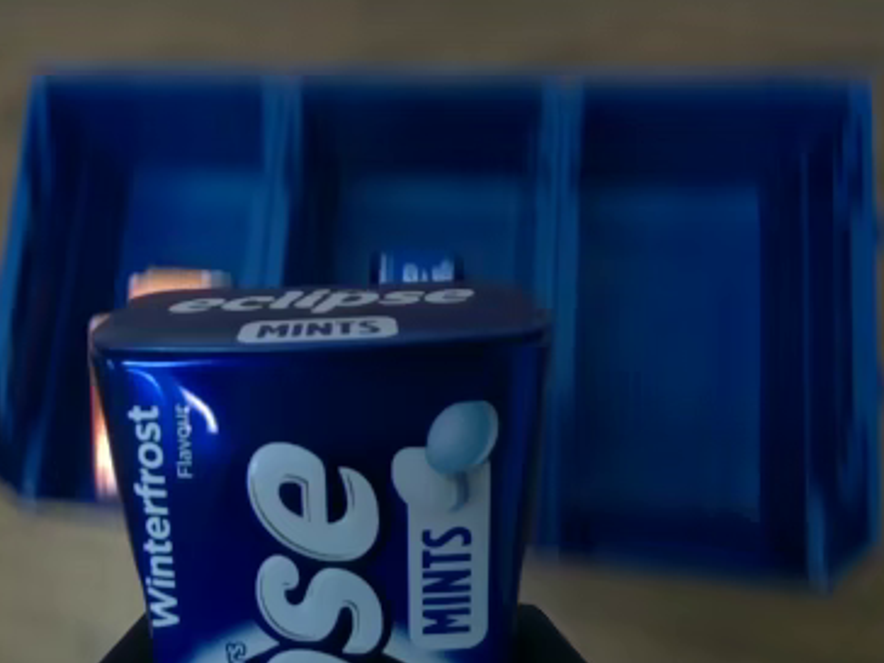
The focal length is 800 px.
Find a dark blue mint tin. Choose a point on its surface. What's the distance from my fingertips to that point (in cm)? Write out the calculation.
Where the fingertips would meet: pixel (365, 609), depth ≈ 9.9 cm
Dark blue mint tin: pixel (329, 525), depth ≈ 6.3 cm
Ahead = object depth - fingertip depth = 6.3 - 9.9 = -3.6 cm
Right of the fingertips ≈ -0.3 cm
Down from the fingertips ≈ -1.8 cm
Distance = √(ahead² + right² + down²) = √((-3.6)² + (-0.3)² + (-1.8)²) = 4.0 cm
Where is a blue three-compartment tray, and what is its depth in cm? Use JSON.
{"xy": [853, 336], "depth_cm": 24.4}
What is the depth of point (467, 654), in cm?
6.6
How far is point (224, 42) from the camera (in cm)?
37.9
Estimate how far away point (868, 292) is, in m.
0.245
